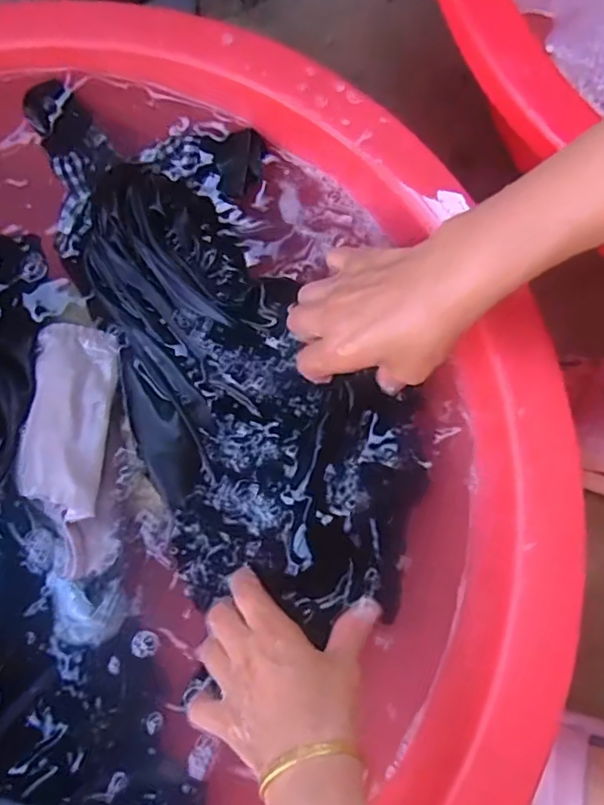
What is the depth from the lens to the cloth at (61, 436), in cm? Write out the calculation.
Edge pixels: (77, 324), (69, 579)
Physical span across the view ~ 16.8 cm
Apparent span = sqrt((77 - 69)**2 + (579 - 324)**2) = 255 px
Focal length ~ 600 px
Depth = focal length * physical span / apparent span = 600 * 16.8 / 255 = 39.5 cm
